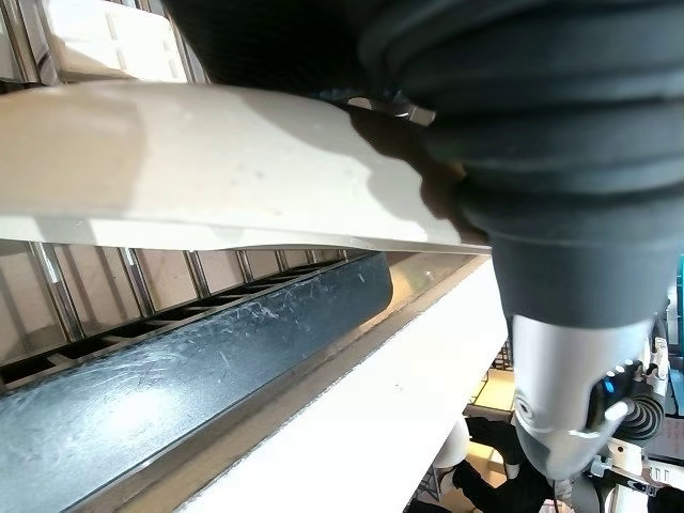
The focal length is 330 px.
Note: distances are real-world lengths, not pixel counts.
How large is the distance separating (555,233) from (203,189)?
0.270 ft

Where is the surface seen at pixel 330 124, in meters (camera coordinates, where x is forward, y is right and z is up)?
(0.081, -0.005, 0.036)

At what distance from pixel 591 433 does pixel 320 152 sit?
152 millimetres

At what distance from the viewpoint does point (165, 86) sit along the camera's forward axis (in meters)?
0.093

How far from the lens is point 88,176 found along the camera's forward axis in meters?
0.087

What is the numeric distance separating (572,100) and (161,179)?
93 millimetres

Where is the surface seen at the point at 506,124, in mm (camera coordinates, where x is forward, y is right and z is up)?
(65, 30, 29)

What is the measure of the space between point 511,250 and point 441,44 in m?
0.049

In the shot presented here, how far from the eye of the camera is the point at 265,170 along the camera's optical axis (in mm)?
80

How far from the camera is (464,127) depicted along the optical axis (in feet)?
0.229

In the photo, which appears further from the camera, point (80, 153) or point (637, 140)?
point (80, 153)

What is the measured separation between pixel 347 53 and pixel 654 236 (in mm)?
87

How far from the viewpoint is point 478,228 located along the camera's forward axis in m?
0.092

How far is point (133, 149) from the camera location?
90 millimetres

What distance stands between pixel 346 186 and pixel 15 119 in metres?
0.094

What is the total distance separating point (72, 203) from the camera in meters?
0.087

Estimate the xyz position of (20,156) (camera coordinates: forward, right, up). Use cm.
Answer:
(8.9, -8.8, 3.2)

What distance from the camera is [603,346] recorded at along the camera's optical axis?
92 mm

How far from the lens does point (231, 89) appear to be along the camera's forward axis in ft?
0.255

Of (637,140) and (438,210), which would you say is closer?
(637,140)
